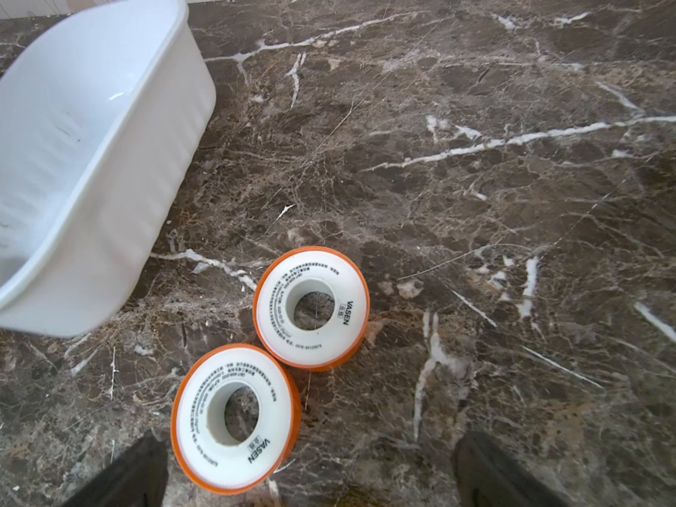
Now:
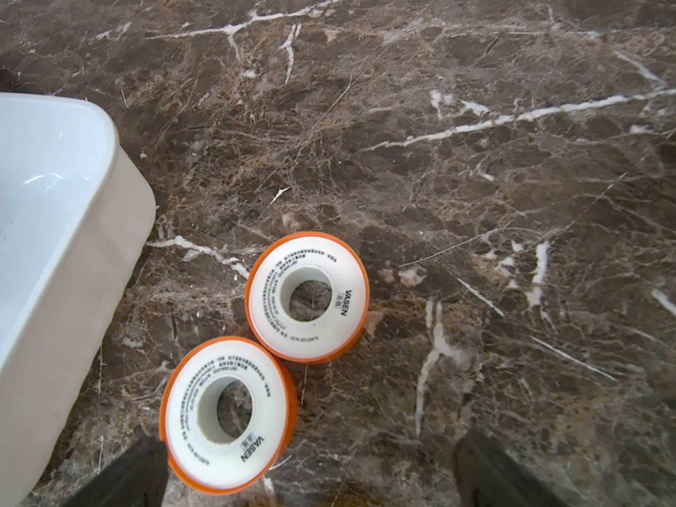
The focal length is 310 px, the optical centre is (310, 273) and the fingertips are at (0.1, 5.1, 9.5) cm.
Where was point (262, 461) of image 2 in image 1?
[268, 462]
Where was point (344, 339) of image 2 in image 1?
[346, 347]
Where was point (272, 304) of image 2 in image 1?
[278, 314]
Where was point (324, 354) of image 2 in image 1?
[327, 361]
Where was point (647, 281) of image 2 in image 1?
[630, 294]
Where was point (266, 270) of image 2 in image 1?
[273, 281]
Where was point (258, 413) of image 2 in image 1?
[265, 417]
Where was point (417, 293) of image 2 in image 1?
[415, 305]
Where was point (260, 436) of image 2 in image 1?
[266, 439]
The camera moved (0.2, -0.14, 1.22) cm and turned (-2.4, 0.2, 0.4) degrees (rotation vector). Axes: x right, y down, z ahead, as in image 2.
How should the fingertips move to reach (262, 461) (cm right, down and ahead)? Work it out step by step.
In image 1: (268, 462)
Lens distortion: small
With the camera's turn undone = (268, 462) rotated by (2.4, -0.2, -0.4) degrees = (269, 445)
Shift in y = 445 − 461 = -16 px
Pixels from centre = 445 − 273 = 172 px
Depth = (focal length × move down − pixels from centre × move ahead) / shift = (310 × (-0.14) − 172 × 1.22) / (-16) = (-43.4 − 209.84) / (-16) = -253.24 / (-16) = 15.8 cm
Right of the camera ≈ -2.4 cm
Down from the camera ≈ 9.0 cm
Offset = (right, down, depth) − fingertips = (-2.4, 9.0, 15.8) − (0.1, 5.1, 9.5) = (-2.5, 3.9, 6.3) cm
Is that point where the fingertips would close? no
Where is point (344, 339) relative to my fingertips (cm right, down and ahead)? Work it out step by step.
In image 1: (346, 347)
Lens distortion: small
With the camera's turn undone = (346, 347) rotated by (2.4, -0.2, -0.4) degrees = (345, 333)
Shift in y = 333 − 339 = -6 px, too small to triangulate
Depth ≈ 16.4 cm
Right of the camera ≈ 1.8 cm
Down from the camera ≈ 3.3 cm
Offset = (right, down, depth) − fingertips = (1.8, 3.3, 16.4) − (0.1, 5.1, 9.5) = (1.7, -1.8, 6.9) cm
Is that point where the fingertips would close? no
